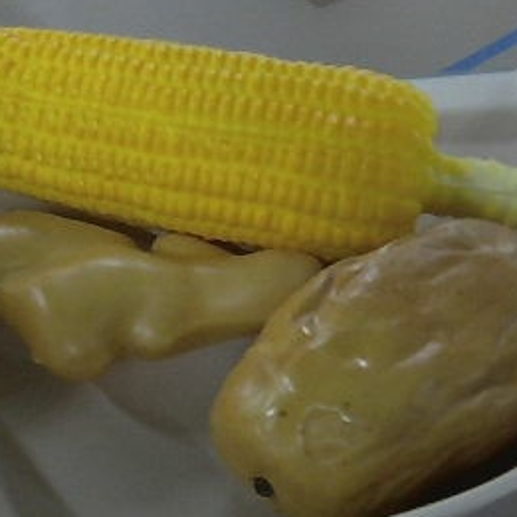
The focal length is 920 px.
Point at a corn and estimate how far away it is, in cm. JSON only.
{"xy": [167, 135], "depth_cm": 22.3}
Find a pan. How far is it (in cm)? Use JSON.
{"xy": [100, 472], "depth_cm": 22.8}
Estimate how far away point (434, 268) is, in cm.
19.3
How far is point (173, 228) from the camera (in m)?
0.23
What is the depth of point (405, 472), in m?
0.18
